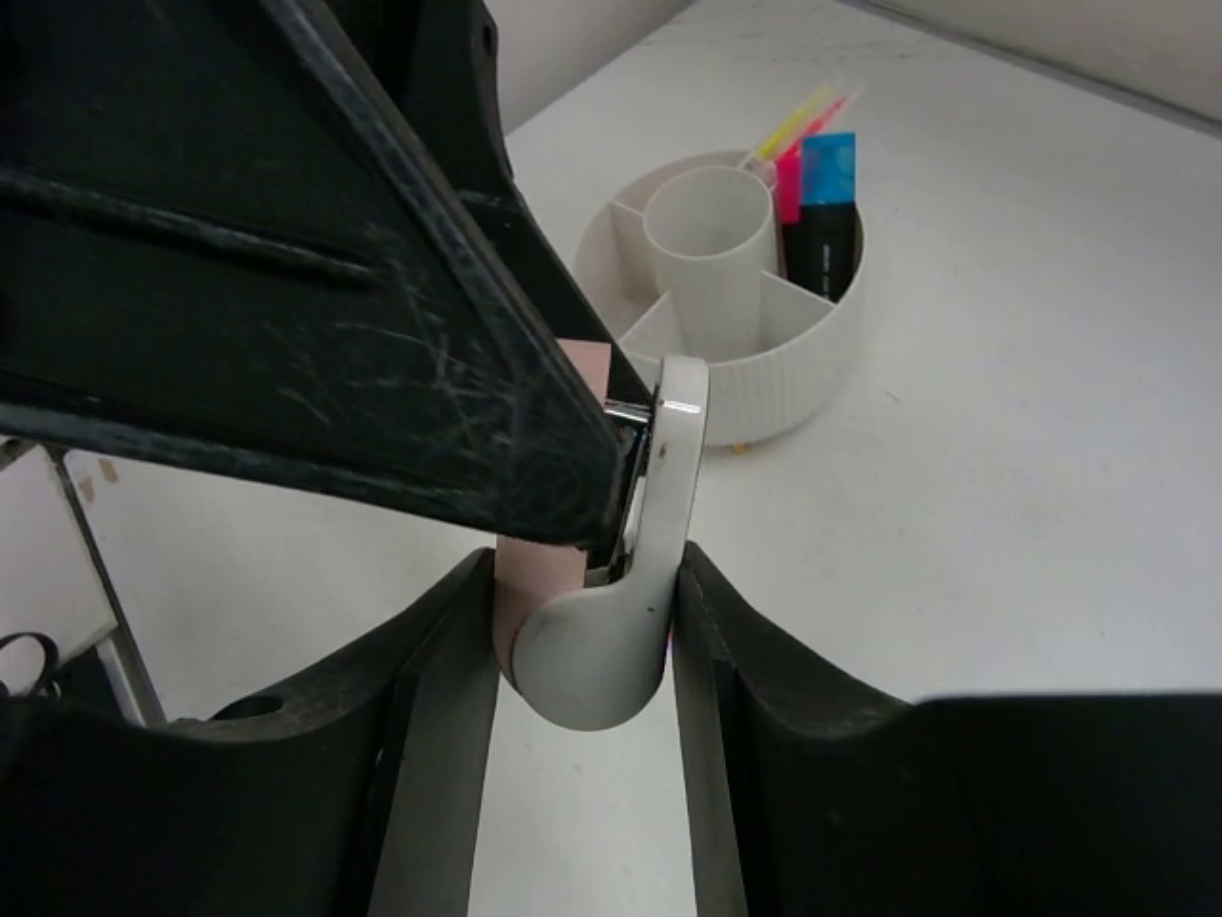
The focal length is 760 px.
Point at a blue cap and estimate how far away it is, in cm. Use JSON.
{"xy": [829, 153], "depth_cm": 35.8}
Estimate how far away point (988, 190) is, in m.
0.479
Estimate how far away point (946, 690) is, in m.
0.338
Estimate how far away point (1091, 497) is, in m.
0.367
